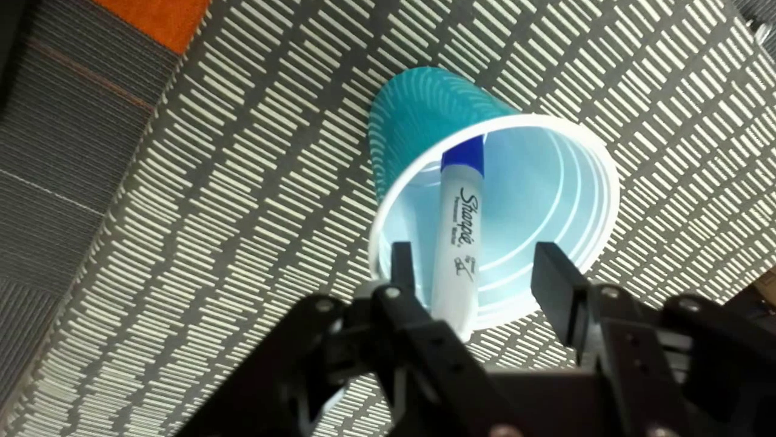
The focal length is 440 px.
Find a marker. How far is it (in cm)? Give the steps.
Position in the image: (459, 230)
Edge pixels: (438, 236), (480, 240)
Size in pixels = sqrt((480 - 438)^2 + (240 - 236)^2) = 42 px
Real size ≈ 1.8 cm
Distance = focal length * real size / size in pixels = 440 * 1.8 / 42 = 18.9 cm
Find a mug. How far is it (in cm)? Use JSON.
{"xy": [424, 108], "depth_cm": 18.4}
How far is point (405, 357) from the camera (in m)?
0.097
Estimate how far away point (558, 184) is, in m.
0.189
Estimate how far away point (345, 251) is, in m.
0.303
